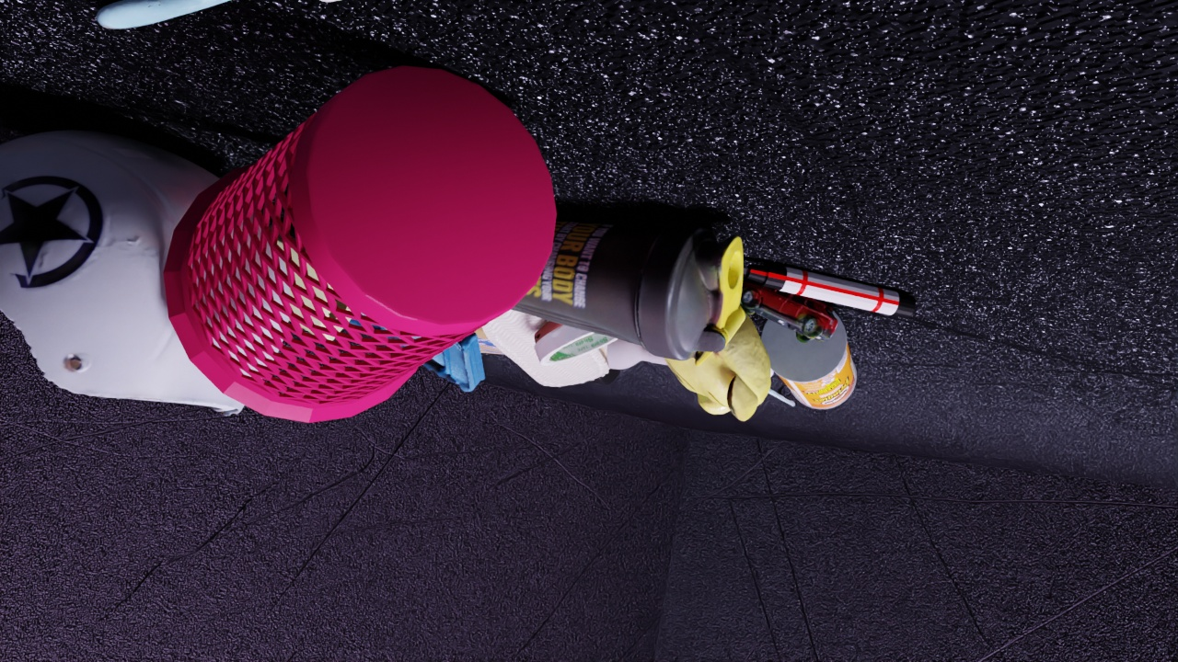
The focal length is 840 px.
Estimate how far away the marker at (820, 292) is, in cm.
65.9
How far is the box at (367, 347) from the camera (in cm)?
86.6
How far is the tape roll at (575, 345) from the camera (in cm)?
76.3
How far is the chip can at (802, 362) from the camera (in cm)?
84.8
